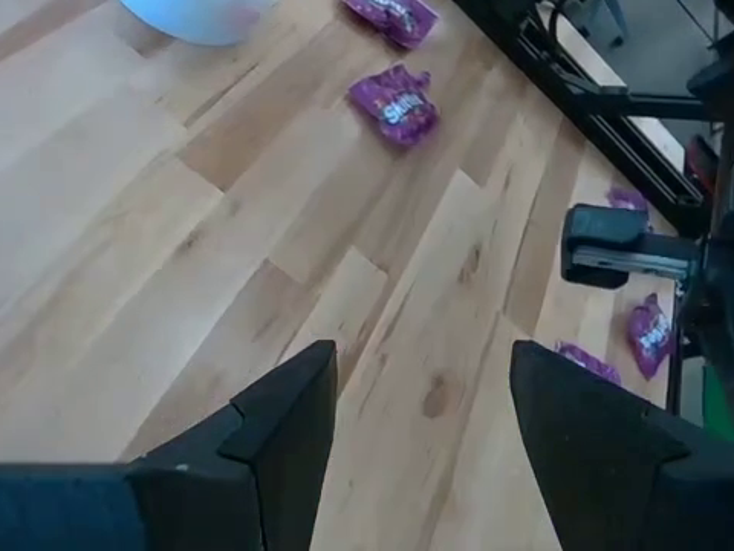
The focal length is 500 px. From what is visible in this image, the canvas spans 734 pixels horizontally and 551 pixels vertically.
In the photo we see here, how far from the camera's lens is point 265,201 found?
13.09 inches

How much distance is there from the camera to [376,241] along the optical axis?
14.53 inches

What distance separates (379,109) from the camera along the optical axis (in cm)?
40.5

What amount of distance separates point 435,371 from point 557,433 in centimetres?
27.6

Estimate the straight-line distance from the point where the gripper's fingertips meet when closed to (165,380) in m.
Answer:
0.201

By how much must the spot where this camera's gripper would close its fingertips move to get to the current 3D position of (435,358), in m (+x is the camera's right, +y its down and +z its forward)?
(0.036, 0.041, 0.250)

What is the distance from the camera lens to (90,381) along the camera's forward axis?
249mm

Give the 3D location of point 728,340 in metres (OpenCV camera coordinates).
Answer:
(0.154, 0.028, 0.203)

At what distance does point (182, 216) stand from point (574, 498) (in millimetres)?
274

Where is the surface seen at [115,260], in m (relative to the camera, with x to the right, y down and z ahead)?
(-0.136, -0.008, 0.273)

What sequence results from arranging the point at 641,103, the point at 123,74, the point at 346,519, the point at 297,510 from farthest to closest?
the point at 641,103 > the point at 123,74 > the point at 346,519 > the point at 297,510

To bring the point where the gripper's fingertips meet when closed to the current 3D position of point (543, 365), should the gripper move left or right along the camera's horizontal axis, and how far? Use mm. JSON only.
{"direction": "right", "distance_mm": 18}

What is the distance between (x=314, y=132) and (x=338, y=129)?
23mm

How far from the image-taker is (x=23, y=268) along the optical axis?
0.250 meters

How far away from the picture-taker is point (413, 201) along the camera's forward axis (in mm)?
401

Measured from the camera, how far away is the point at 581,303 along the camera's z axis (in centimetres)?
46.9

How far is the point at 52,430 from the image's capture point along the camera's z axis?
0.234 metres

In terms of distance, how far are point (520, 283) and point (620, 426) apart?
381 millimetres

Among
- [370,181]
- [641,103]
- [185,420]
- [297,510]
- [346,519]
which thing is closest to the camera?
[297,510]

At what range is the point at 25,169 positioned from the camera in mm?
266

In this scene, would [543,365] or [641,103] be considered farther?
[641,103]

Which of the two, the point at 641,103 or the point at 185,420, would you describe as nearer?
the point at 185,420

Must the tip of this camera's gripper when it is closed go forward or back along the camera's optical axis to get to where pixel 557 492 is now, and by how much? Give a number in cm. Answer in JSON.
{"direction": "back", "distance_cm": 2.6}

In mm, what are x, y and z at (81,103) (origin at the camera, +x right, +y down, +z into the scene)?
(-165, -100, 292)

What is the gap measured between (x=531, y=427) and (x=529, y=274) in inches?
14.65

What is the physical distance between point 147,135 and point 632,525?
0.319 meters
